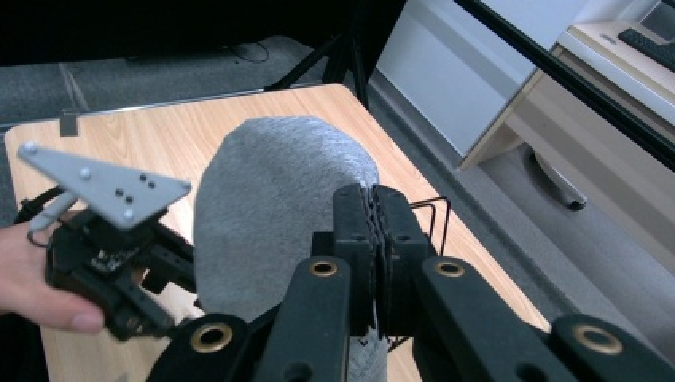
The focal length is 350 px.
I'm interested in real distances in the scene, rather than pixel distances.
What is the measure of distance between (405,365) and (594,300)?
4.579 ft

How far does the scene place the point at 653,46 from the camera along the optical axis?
4.029ft

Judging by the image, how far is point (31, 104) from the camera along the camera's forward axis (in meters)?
1.236

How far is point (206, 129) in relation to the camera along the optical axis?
58.4 cm

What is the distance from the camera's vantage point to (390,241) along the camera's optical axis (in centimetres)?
8.2

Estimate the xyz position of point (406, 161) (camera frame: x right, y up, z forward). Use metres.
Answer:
(0.141, 0.061, 0.688)

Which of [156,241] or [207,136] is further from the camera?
[207,136]

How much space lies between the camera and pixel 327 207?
0.434 ft

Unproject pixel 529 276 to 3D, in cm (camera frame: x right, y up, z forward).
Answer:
(78.4, -34.1, 139.2)

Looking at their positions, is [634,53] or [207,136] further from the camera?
[634,53]

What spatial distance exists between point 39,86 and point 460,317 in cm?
173.3

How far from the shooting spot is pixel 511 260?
141.8cm

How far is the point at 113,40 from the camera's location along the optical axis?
1.372 m

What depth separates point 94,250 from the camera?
0.753ft

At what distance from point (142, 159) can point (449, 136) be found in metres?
1.469

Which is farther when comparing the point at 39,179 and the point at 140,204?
the point at 39,179

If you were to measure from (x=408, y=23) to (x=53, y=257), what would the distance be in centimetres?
181.4
